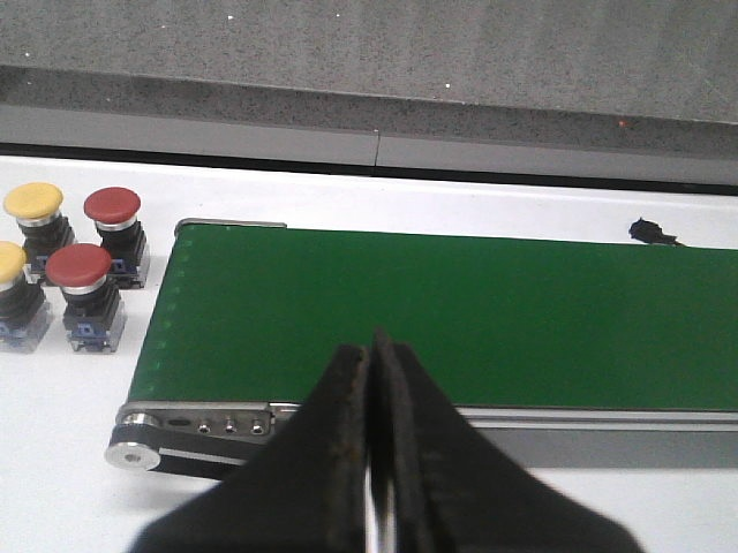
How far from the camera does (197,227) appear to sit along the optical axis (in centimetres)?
41.5

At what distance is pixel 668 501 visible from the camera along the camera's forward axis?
37.3 cm

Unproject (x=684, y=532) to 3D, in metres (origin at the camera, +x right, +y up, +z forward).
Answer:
(0.197, -0.175, 0.359)

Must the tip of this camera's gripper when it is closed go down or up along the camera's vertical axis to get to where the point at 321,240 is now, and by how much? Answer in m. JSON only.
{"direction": "up", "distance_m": 0.043}

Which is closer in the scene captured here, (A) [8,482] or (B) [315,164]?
(A) [8,482]

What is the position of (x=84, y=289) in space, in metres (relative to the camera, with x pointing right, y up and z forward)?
(-0.183, -0.023, 0.368)

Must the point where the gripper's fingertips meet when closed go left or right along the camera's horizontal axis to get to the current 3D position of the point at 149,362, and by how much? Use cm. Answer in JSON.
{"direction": "left", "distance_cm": 12.7}

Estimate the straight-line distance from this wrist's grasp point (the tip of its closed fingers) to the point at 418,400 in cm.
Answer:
3.1

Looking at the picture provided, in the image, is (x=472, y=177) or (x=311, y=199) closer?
(x=311, y=199)

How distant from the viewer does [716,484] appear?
38.5cm

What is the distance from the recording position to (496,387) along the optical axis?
1.120ft

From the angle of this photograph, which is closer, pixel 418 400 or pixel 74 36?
pixel 418 400

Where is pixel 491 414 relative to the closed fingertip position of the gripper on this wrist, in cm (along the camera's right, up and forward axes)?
(7.1, -6.0, 21.5)

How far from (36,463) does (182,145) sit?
328 millimetres

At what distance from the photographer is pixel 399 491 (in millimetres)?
71

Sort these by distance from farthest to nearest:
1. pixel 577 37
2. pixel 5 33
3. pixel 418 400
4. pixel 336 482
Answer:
pixel 577 37 > pixel 5 33 > pixel 418 400 > pixel 336 482

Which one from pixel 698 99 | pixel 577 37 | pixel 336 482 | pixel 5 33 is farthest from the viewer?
pixel 577 37

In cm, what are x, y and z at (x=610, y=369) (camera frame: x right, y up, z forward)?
(15.2, -7.3, 36.1)

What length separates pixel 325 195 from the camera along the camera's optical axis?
0.573m

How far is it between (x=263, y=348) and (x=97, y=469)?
12.5 cm

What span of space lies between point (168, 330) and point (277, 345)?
0.218 feet

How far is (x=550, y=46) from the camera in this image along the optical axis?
66.9 centimetres

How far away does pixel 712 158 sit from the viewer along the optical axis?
1.984 feet

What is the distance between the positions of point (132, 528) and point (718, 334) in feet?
1.292

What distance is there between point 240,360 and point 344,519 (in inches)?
11.55

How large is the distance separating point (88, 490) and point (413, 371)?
0.320 metres

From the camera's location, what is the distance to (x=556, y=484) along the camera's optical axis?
37.4 cm
